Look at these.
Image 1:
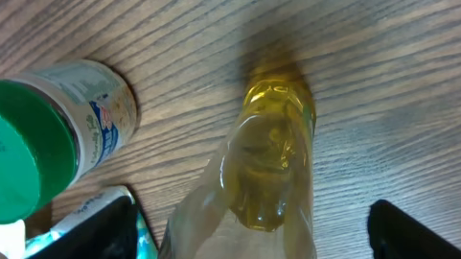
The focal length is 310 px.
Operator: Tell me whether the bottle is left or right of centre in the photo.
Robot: left
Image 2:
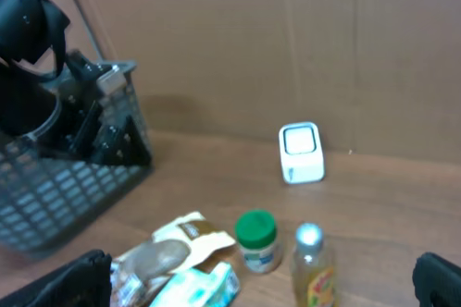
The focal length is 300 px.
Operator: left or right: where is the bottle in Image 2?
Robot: right
